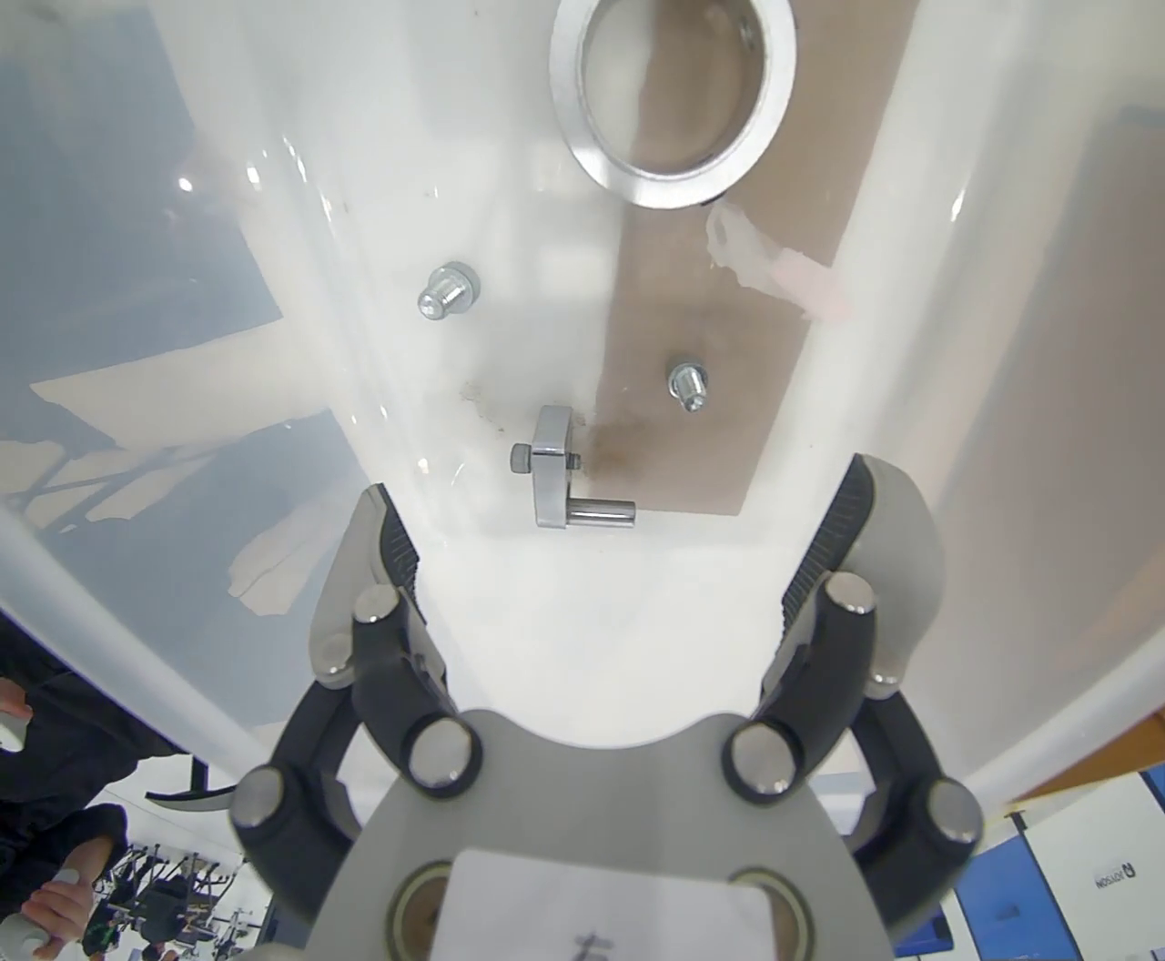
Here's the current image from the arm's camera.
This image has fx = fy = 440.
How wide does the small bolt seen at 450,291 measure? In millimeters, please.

~13 mm.

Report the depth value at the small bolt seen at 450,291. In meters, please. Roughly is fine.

~0.12 m.

